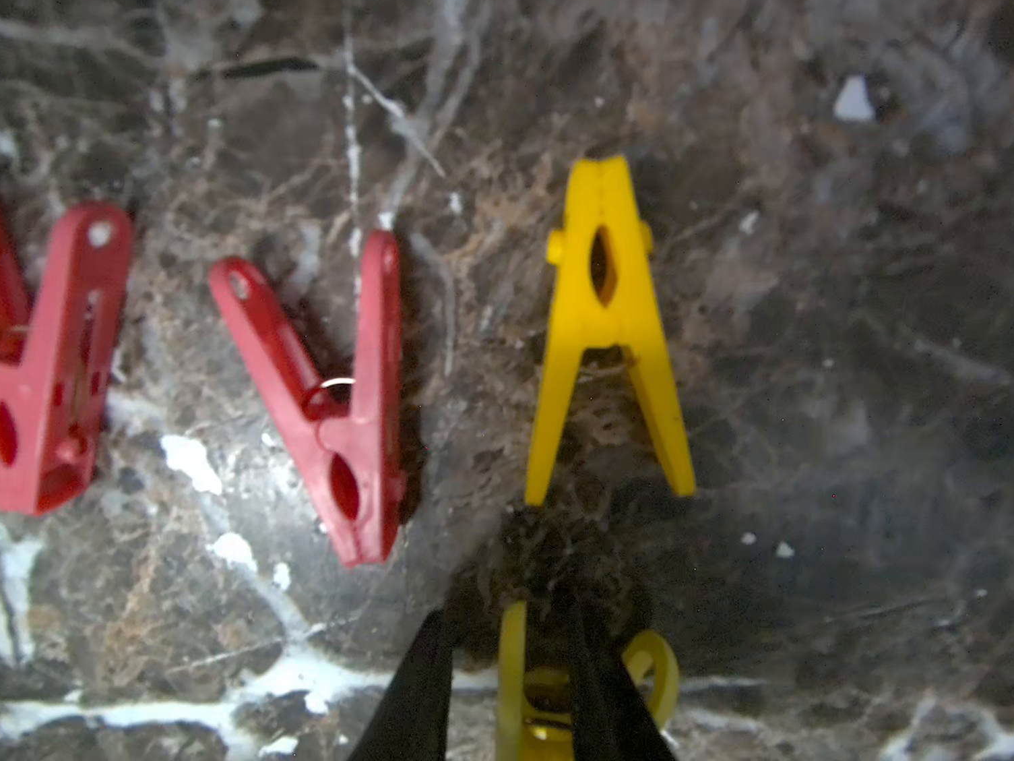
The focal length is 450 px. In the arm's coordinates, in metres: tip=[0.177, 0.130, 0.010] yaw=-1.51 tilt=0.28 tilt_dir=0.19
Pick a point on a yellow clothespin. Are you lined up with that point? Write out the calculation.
Yellow clothespin: at (605, 318)
Spot straight below the gripper: (509, 626)
Offset right in the picture ≈ 0.016 m
Offset up in the picture ≈ 0.061 m
Picture right, in the arm's axes = (cos(yaw), sin(yaw)) = (cos(-1.51), sin(-1.51)) = (0.061, -0.998)
Picture up, in the arm's axes = (-sin(yaw), cos(yaw)) = (0.998, 0.061)
Move = offset right * picture right + offset up * picture up = 0.016 * (0.061, -0.998) + 0.061 * (0.998, 0.061) = (0.062, -0.012) m
New position = tip + move = (0.177, 0.130) + (0.062, -0.012) = (0.239, 0.118) m
Length of the move = sqrt(0.062^2 + (-0.012)^2) = 0.063 m
Lined up (within 0.02 m)? 0.063 >= 0.02, so no
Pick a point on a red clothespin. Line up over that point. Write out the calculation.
Red clothespin: at (30, 380)
Spot straight below the gripper: (509, 626)
Offset right in the picture ≈ -0.082 m
Offset up in the picture ≈ 0.051 m
Picture right, in the arm's axes = (cos(yaw), sin(yaw)) = (cos(-1.51), sin(-1.51)) = (0.061, -0.998)
Picture up, in the arm's axes = (-sin(yaw), cos(yaw)) = (0.998, 0.061)
Move = offset right * picture right + offset up * picture up = -0.082 * (0.061, -0.998) + 0.051 * (0.998, 0.061) = (0.046, 0.085) m
New position = tip + move = (0.177, 0.130) + (0.046, 0.085) = (0.223, 0.215) m
Length of the move = sqrt(0.046^2 + 0.085^2) = 0.097 m
Lined up already (within 0.02 m)? 0.097 >= 0.02, so no
